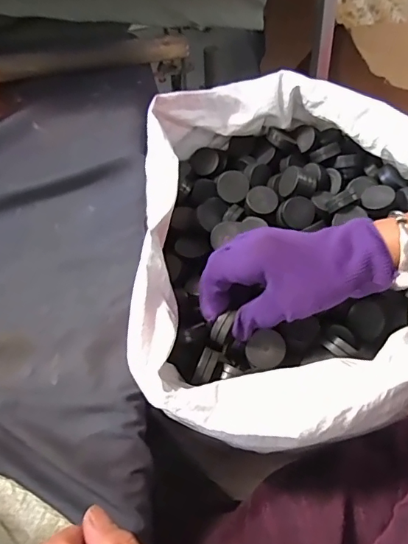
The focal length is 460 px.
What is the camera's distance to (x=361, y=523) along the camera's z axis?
36.2 cm

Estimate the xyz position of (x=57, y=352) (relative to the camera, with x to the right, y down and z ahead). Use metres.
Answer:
(-0.110, 0.061, 0.359)

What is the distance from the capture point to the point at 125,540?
0.828 feet

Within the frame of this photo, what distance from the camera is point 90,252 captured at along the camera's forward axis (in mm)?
424

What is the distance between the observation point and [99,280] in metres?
0.406

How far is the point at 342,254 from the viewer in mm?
324

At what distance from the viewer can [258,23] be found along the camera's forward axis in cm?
68.3

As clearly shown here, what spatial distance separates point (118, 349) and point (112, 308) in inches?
1.52

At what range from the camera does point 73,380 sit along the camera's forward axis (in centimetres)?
34.3

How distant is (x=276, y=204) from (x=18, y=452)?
315 mm

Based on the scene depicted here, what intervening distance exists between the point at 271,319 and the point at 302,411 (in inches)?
2.91

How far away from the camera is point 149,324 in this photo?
1.165 ft

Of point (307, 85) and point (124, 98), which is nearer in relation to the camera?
point (307, 85)

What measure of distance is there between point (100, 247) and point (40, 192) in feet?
0.307

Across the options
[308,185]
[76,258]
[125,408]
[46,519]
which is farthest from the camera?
[308,185]

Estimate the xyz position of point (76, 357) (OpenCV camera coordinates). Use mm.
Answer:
(-95, 64, 355)

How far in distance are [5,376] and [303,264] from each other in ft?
0.759

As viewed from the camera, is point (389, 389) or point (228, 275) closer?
point (389, 389)

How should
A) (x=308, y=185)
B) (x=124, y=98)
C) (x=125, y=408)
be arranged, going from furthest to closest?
1. (x=124, y=98)
2. (x=308, y=185)
3. (x=125, y=408)

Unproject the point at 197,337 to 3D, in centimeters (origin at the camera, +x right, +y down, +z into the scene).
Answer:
(-0.5, 5.5, 39.3)

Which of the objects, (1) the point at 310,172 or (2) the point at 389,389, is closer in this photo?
(2) the point at 389,389

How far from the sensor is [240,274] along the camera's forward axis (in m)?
0.338

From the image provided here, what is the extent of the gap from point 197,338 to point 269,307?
0.078 m
